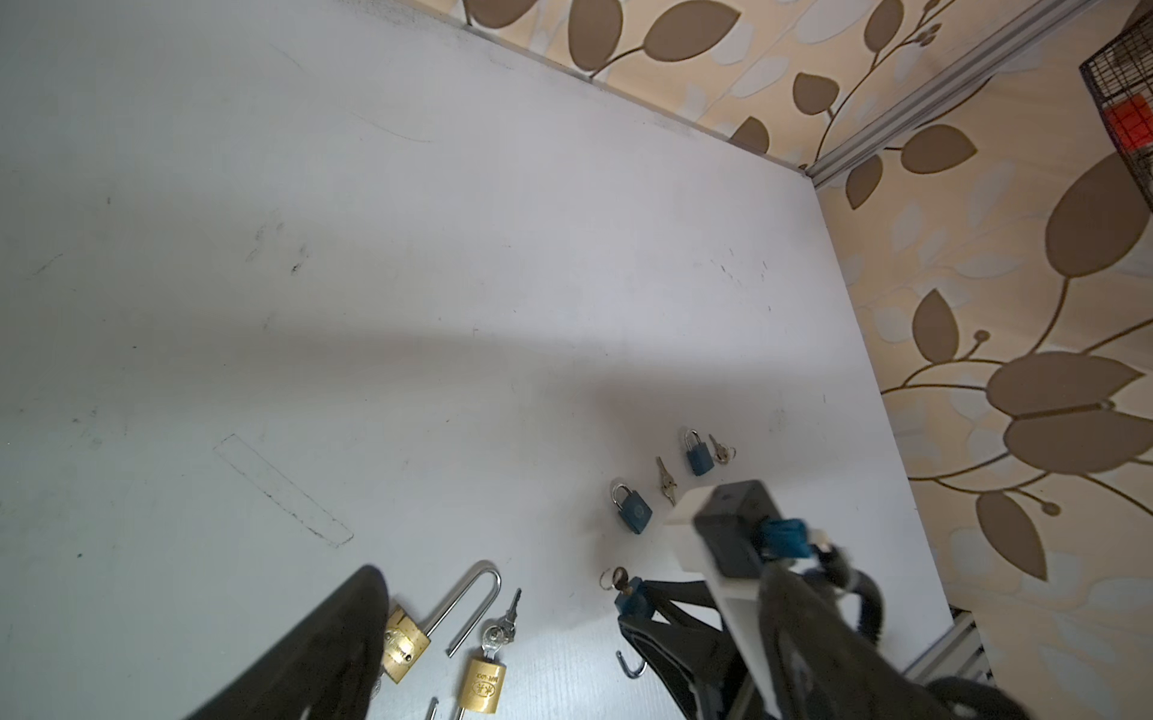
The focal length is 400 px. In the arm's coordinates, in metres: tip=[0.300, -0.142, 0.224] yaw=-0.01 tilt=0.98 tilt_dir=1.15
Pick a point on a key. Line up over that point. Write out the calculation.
Key: at (666, 478)
Going straight down, the gripper lands at: (406, 563)
Error right in the image ≈ 0.224 m
Error up in the image ≈ 0.062 m
Image right, in the arm's axes = (cos(yaw), sin(yaw)) = (cos(-0.01), sin(-0.01)) = (1.000, -0.010)
Image up, in the arm's axes = (-sin(yaw), cos(yaw)) = (0.010, 1.000)
Move = error right × image right + error up × image up = 0.224 × (1.000, -0.010) + 0.062 × (0.010, 1.000) = (0.225, 0.060) m
Target = tip + move = (0.300, -0.142) + (0.225, 0.060) = (0.525, -0.082) m
Length of the move = √(0.225² + 0.060²) = 0.233 m
Lined up to begin with (within 0.02 m)? 0.233 ≥ 0.02, so no
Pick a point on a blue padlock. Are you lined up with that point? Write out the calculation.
Blue padlock: at (634, 511)
Going straight down, the gripper lands at: (406, 563)
Error right in the image ≈ 0.178 m
Error up in the image ≈ 0.033 m
Image right, in the arm's axes = (cos(yaw), sin(yaw)) = (cos(-0.01), sin(-0.01)) = (1.000, -0.010)
Image up, in the arm's axes = (-sin(yaw), cos(yaw)) = (0.010, 1.000)
Move = error right × image right + error up × image up = 0.178 × (1.000, -0.010) + 0.033 × (0.010, 1.000) = (0.178, 0.031) m
Target = tip + move = (0.300, -0.142) + (0.178, 0.031) = (0.478, -0.111) m
Length of the move = √(0.178² + 0.031²) = 0.181 m
Lined up (within 0.02 m)? 0.181 ≥ 0.02, so no
